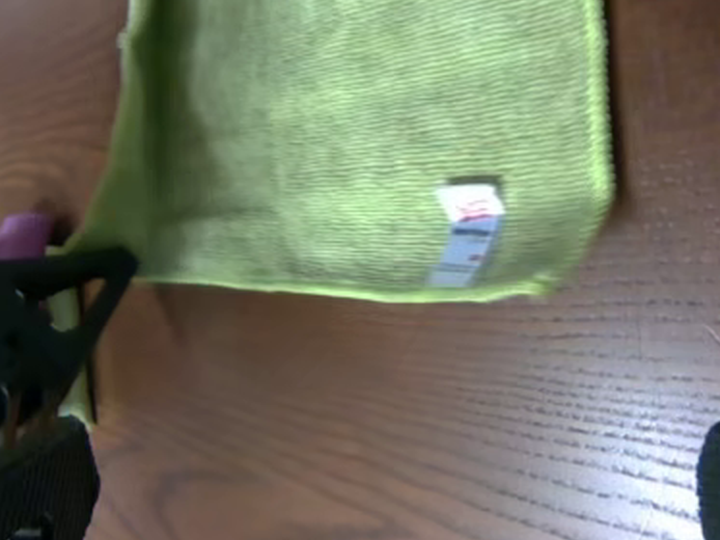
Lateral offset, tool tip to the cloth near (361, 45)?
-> 1.1cm left
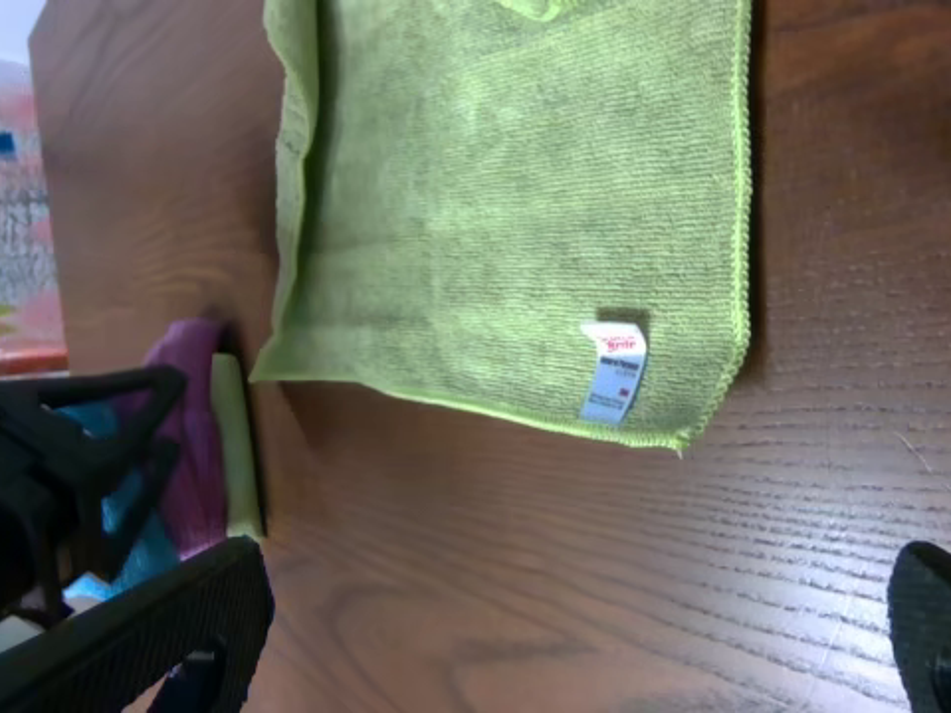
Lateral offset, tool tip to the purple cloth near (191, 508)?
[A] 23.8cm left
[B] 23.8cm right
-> A
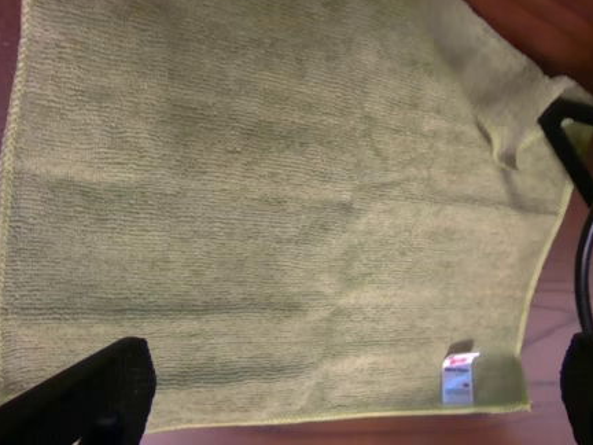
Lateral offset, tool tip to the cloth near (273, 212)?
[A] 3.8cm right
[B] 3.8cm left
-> B
